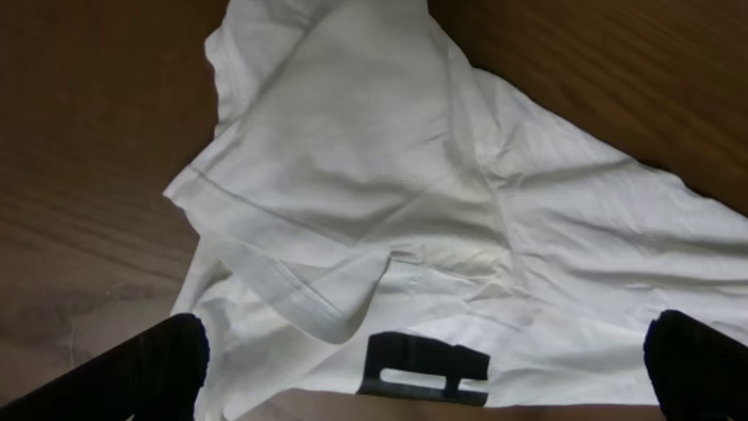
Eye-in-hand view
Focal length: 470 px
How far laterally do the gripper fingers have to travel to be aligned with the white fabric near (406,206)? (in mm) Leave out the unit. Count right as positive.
-13
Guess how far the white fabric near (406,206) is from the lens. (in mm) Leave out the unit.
283
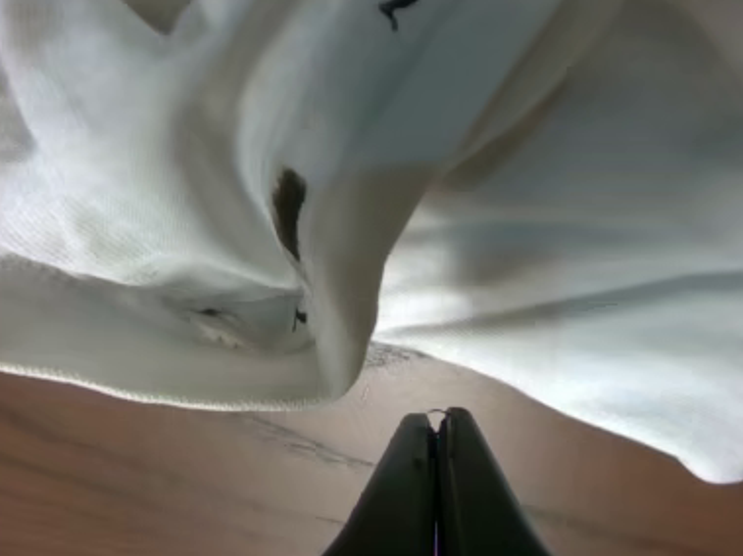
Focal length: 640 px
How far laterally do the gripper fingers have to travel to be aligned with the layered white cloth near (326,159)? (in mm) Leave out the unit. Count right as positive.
-14
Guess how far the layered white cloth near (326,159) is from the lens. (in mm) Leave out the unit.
80
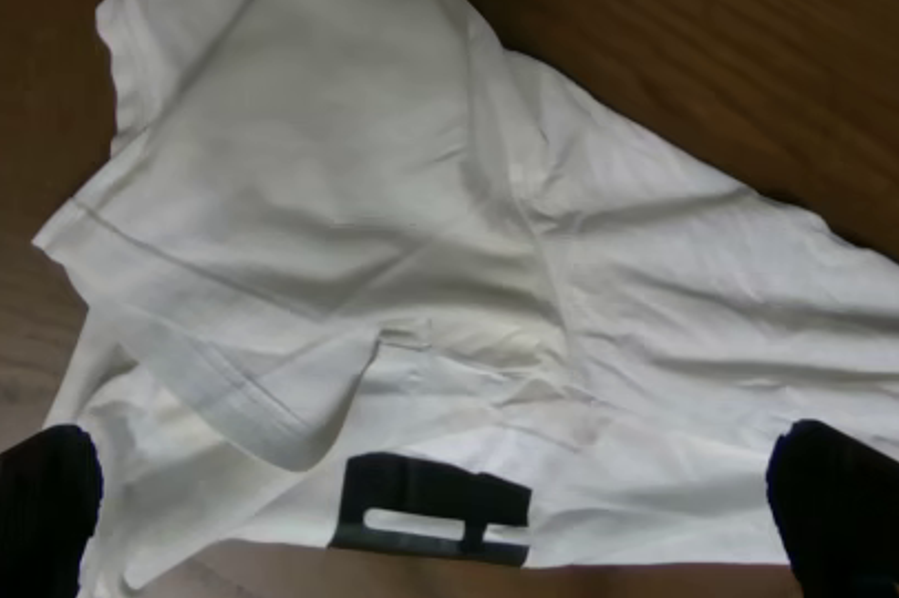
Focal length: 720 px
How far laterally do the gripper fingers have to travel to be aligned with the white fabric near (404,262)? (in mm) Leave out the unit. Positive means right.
-13
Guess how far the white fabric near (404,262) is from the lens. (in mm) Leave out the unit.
283
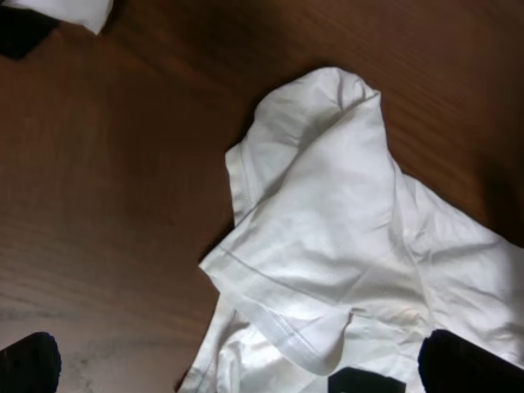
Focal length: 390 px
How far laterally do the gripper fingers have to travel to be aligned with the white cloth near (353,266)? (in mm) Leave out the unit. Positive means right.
+91
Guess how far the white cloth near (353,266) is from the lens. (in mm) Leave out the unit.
315
